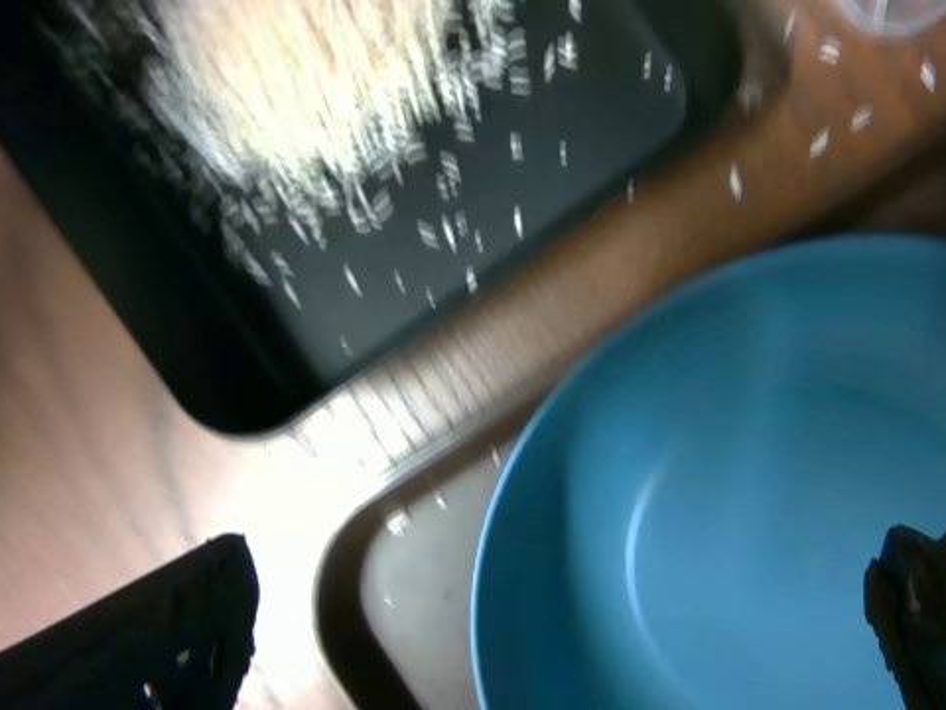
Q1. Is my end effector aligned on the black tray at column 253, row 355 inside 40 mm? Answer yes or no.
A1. No

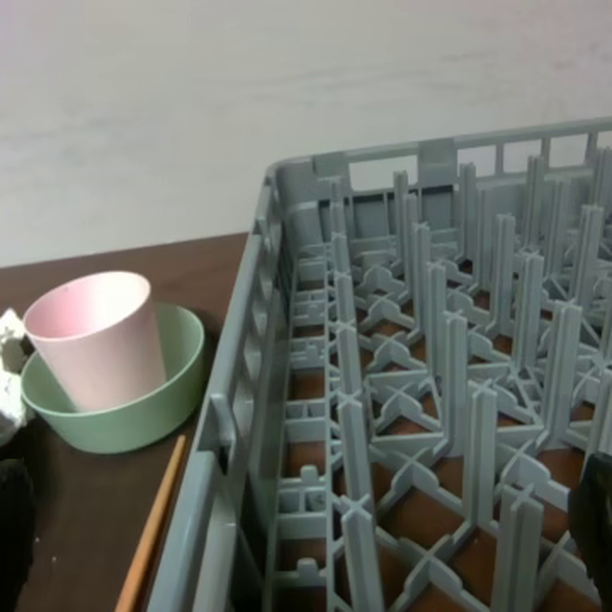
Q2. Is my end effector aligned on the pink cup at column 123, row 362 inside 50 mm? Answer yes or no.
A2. No

